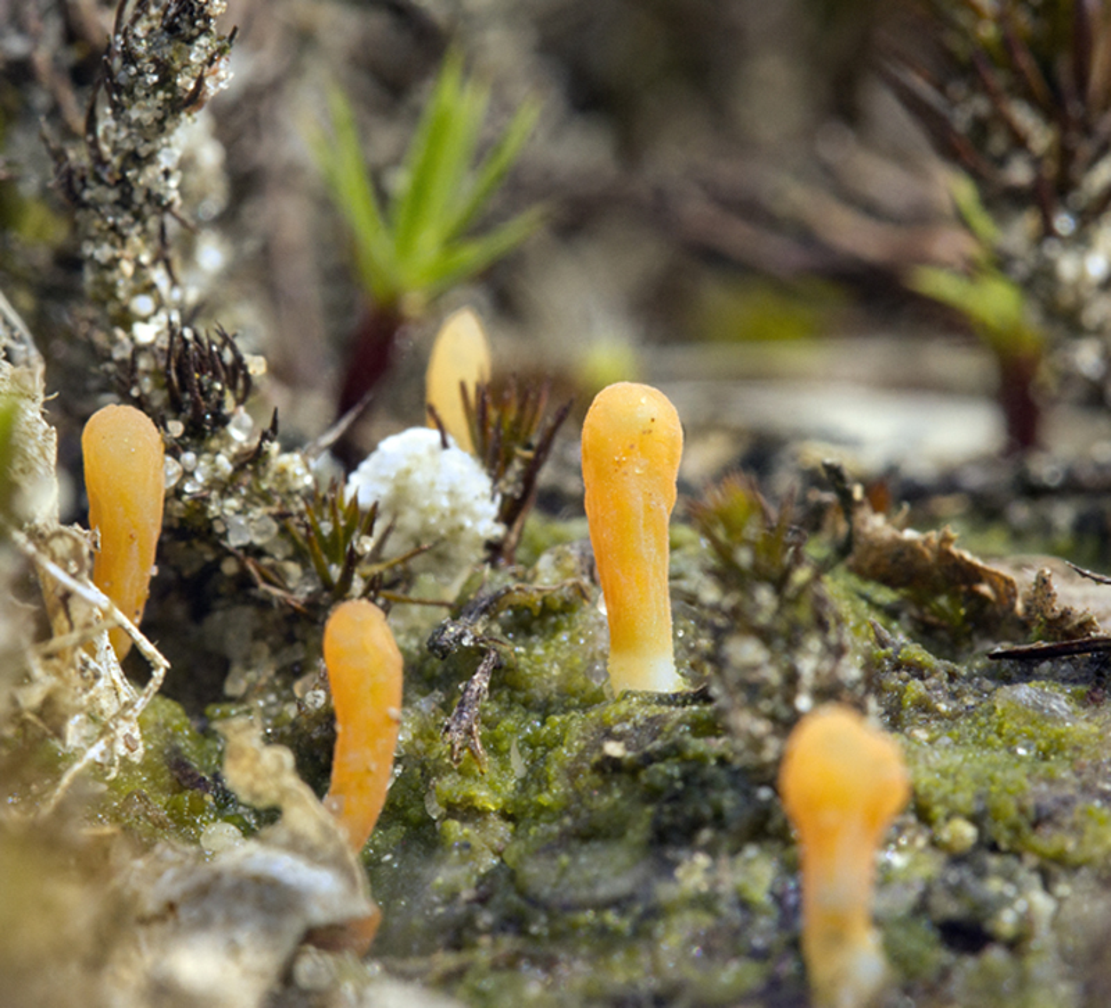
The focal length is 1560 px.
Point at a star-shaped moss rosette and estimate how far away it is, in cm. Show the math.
Pixel: (421, 211)
Opposite edges: (343, 411), (471, 78)
Size in pixels = √((471 − 343)² + (411 − 78)²) = 357 px
True size ≈ 1.8 cm
Distance from the camera = focal length × true size ÷ size in pixels = 1560 × 1.8 ÷ 357 = 7.9 cm
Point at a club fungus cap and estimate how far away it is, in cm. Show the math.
Pixel: (632, 526)
Opposite edges: (627, 382), (640, 687)
Size in pixels = √((640 − 627)² + (687 − 382)²) = 305 px
True size ≈ 1.1 cm
Distance from the camera = focal length × true size ÷ size in pixels = 1560 × 1.1 ÷ 305 = 5.6 cm
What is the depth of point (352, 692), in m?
0.05
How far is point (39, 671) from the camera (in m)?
0.05
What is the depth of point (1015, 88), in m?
0.08
